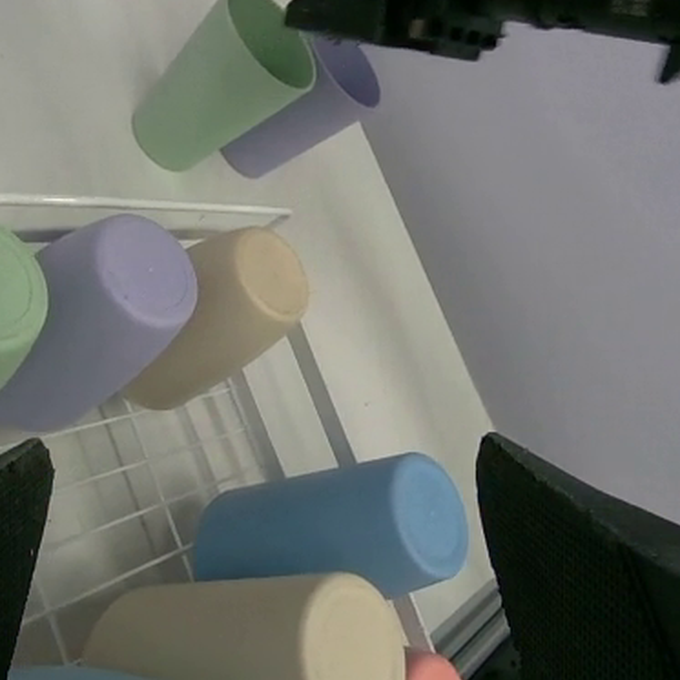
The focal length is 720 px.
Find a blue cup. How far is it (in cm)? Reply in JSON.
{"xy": [383, 522], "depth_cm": 31.5}
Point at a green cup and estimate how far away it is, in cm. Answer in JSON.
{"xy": [245, 66], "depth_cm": 46.7}
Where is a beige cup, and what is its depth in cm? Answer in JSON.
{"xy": [288, 664], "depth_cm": 24.8}
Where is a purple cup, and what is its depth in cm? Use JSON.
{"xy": [119, 276], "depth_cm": 27.9}
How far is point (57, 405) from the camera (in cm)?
32.0
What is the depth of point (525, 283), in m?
0.82
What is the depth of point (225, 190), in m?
0.60
